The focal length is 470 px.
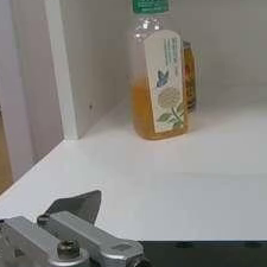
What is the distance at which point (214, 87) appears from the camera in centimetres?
73.6

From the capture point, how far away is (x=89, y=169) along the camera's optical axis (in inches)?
19.63

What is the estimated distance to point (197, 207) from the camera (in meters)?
0.392

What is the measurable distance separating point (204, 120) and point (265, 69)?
18.0 cm

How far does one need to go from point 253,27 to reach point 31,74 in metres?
0.399

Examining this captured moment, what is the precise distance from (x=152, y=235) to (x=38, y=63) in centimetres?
54.5

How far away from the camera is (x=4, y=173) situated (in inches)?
92.49

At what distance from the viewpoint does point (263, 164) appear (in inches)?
18.55

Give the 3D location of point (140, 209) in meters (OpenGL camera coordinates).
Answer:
(0.007, -0.064, -0.404)

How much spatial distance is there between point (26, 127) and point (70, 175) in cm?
41.2

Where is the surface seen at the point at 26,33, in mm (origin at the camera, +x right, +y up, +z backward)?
(-184, 174, -822)

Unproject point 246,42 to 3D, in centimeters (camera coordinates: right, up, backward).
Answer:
(17.6, 14.3, -70.8)

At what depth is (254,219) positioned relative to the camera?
364 mm

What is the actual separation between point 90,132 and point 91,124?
2.1cm

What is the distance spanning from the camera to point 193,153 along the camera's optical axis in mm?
512

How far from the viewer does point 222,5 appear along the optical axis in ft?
2.288

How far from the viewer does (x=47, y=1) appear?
0.521m

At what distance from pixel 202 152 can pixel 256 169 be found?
0.072 metres
